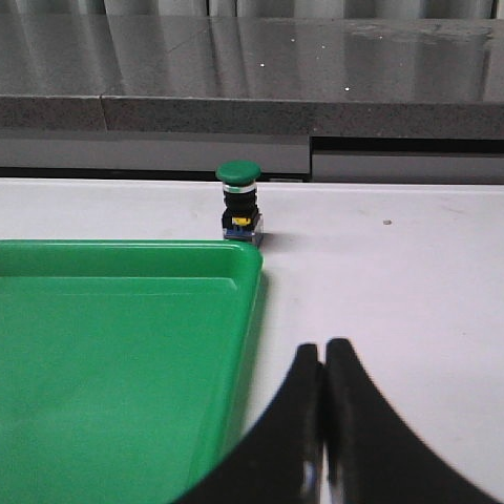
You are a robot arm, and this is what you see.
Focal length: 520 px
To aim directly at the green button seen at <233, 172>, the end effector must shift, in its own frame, down.
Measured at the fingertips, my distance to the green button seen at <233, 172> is 0.343 metres.
